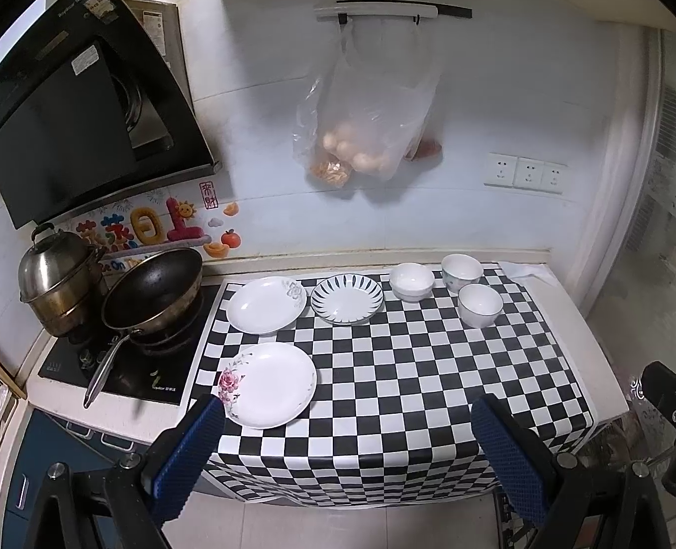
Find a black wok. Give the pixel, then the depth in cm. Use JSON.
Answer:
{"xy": [152, 287], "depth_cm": 66.6}

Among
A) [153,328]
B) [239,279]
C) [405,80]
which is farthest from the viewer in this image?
[239,279]

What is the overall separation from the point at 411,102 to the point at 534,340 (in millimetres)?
511

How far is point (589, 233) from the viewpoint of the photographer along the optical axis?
612mm

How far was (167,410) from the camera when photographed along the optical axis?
0.442 meters

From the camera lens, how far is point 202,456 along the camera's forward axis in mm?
75

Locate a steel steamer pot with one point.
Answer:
(58, 277)

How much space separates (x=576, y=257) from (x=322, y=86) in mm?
786

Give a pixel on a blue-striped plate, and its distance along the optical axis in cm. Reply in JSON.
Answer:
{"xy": [346, 299], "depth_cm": 65.7}

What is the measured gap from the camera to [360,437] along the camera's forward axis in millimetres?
402

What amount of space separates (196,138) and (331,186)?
305 millimetres

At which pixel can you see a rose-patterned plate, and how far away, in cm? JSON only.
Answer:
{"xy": [269, 384], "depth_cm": 49.0}

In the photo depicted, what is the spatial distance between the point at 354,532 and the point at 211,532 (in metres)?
0.559

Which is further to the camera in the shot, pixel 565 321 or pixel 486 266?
pixel 486 266

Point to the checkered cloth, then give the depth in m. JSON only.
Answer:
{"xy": [394, 367], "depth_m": 0.502}

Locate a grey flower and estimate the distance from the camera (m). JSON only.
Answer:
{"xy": [294, 289], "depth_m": 0.679}

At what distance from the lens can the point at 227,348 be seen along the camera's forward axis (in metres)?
0.561

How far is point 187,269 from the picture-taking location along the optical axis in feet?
2.192

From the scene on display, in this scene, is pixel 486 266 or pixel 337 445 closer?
pixel 337 445

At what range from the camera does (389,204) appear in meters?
0.679

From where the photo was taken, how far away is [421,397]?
0.448 meters

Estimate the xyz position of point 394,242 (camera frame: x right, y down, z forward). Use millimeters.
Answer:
(139, -80, 742)

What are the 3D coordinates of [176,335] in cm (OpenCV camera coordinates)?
(-33.9, 12.0, 56.7)
